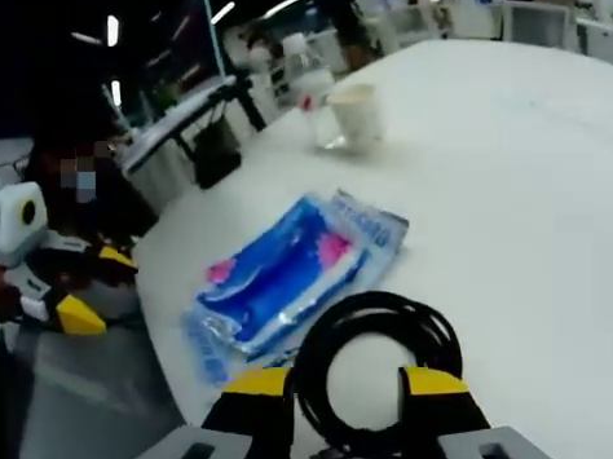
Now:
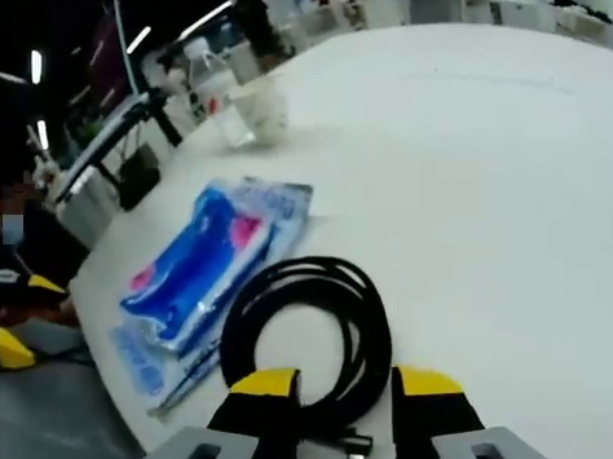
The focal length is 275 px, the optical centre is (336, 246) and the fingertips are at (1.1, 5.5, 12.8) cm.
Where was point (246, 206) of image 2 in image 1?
[338, 224]
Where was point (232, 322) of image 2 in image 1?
[311, 339]
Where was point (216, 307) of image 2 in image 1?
[297, 321]
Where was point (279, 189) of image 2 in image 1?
[375, 215]
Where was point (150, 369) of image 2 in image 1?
[216, 361]
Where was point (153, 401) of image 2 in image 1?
[214, 392]
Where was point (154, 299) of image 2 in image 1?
[234, 300]
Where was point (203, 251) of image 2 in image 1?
[289, 260]
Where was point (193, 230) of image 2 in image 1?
[283, 240]
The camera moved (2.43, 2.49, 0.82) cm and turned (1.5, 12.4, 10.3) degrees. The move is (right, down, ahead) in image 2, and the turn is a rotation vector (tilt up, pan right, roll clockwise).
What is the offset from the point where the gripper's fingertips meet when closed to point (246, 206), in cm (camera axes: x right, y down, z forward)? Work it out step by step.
Match in image 1: (338, 224)
Lens distortion: too large to triangulate
Depth ~ 22.4 cm
Right of the camera ~ -7.7 cm
Down from the camera ~ -3.5 cm
Offset = (right, down, depth) - fingertips = (-7.7, -3.5, 22.4) - (1.1, 5.5, 12.8) = (-8.8, -9.0, 9.6) cm
Between the fingers? no
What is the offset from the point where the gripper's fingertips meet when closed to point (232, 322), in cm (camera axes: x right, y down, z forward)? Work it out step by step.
Match in image 1: (311, 339)
Lens distortion: small
Corrected for the turn = (311, 339) rotated by (-1.5, -12.4, -10.3) degrees = (268, 359)
Disparity in y = 359 - 322 = 37 px
Pixels from centre = 359 - 246 = 113 px
Depth = (focal length * move down - pixels from centre * move ahead) / disparity = (275 * 2.49 - 113 * 0.82) / 37 = (684.75 - 92.66) / 37 = 592.09 / 37 = 16.0 cm
Right of the camera ~ -6.6 cm
Down from the camera ~ 4.8 cm
Offset = (right, down, depth) - fingertips = (-6.6, 4.8, 16.0) - (1.1, 5.5, 12.8) = (-7.7, -0.7, 3.2) cm
Between the fingers? no
